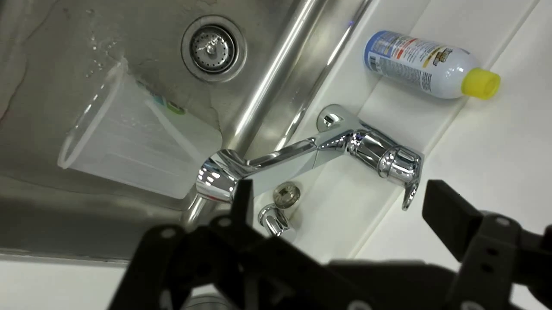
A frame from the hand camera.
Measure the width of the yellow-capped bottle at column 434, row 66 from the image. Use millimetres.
roughly 66 mm

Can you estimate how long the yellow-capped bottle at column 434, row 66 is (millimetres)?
roughly 201 mm

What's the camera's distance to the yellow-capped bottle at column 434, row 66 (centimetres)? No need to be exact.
roughly 41 cm

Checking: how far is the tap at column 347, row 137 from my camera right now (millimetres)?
roughly 457 mm

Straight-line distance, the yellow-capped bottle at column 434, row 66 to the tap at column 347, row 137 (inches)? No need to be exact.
roughly 6 in

